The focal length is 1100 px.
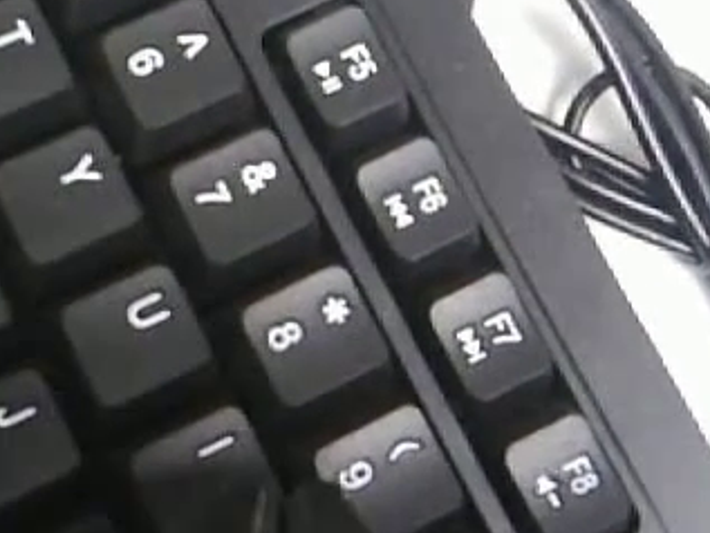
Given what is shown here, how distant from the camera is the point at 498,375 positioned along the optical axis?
0.135 metres

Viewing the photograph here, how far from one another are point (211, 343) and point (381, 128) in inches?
1.37

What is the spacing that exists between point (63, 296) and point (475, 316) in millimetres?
50

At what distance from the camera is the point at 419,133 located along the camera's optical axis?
0.142m

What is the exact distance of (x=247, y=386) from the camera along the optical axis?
13.1 cm

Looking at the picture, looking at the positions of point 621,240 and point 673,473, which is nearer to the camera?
point 673,473

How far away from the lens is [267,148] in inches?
5.37

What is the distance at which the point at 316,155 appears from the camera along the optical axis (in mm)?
141

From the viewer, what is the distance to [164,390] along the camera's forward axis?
0.129m

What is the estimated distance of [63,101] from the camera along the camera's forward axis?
0.134 meters

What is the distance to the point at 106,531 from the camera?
0.125m

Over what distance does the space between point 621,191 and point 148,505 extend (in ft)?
0.274

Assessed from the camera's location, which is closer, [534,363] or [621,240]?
[534,363]

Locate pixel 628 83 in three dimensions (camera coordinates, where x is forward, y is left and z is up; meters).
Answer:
(0.160, -0.038, 0.025)

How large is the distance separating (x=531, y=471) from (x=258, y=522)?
4.3 centimetres

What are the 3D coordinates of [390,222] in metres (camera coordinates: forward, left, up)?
(0.137, -0.004, 0.005)

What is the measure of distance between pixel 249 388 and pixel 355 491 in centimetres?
1.7

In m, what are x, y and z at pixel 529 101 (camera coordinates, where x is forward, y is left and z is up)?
(0.172, -0.026, 0.025)

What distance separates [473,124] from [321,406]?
1.65 inches

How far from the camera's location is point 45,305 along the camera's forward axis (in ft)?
0.427
